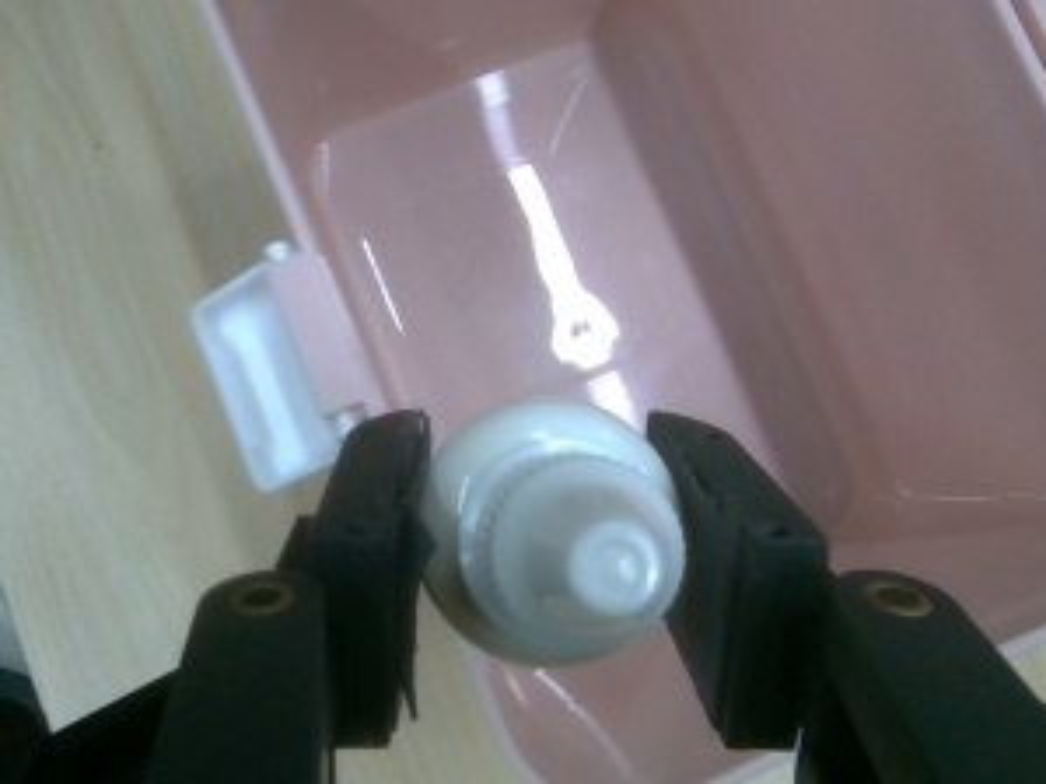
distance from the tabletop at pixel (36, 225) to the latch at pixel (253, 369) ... 0.162 m
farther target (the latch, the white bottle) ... the latch
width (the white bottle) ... 0.027 m
